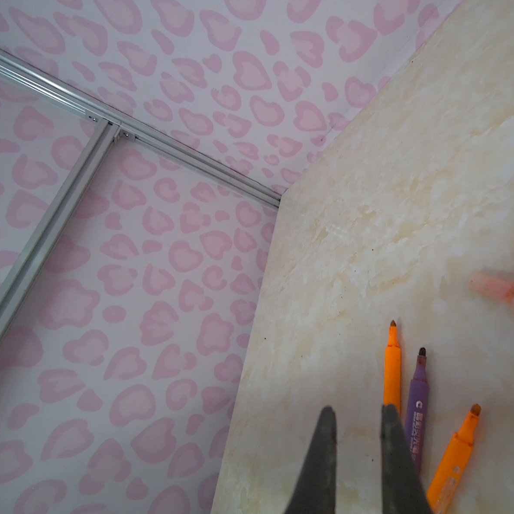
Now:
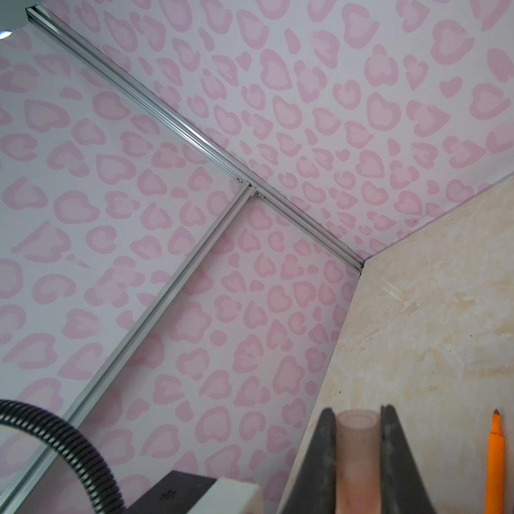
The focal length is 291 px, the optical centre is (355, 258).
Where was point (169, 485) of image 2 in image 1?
moved
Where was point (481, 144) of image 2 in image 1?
[370, 24]
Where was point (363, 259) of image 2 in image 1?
[280, 194]
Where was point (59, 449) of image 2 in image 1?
out of view
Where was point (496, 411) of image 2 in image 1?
[392, 323]
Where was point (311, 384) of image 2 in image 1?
[243, 337]
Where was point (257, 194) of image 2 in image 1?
[123, 134]
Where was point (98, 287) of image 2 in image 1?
out of view
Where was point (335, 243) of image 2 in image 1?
[244, 181]
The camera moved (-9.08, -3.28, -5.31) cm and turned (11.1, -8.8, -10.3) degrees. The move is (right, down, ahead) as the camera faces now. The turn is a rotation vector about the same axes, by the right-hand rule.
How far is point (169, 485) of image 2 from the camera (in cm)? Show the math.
In image 1: it moved, so can't triangulate
Depth by eye: about 12.1 cm
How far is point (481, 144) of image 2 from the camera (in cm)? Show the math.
In image 1: (370, 24)
Lens distortion: small, but non-square pixels can throw off triangulation
Depth by eye: about 55.5 cm
